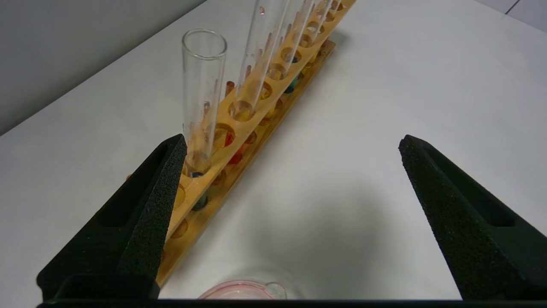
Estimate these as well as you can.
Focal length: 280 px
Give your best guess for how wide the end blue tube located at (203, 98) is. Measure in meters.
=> Just about 0.018 meters.
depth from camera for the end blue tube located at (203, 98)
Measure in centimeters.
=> 13.4 centimeters, roughly.
